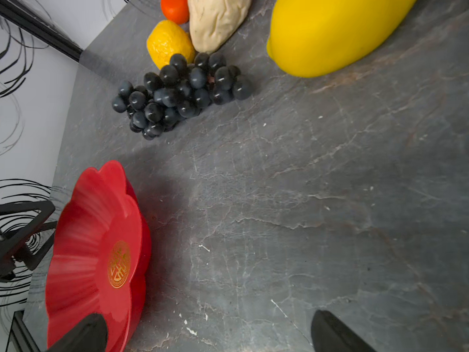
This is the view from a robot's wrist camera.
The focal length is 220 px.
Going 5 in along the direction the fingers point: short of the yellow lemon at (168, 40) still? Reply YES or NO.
YES
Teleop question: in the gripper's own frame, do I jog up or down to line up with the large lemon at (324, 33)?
up
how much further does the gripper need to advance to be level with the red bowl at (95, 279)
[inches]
7.4 in
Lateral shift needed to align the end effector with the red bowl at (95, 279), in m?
0.177 m left
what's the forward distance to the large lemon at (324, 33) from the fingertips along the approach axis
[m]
0.097 m
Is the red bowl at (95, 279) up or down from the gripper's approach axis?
down
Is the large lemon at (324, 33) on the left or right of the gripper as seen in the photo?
right
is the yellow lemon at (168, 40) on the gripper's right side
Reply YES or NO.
NO
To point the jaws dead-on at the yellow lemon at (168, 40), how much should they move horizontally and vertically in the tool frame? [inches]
1.9 in left and 4.9 in up
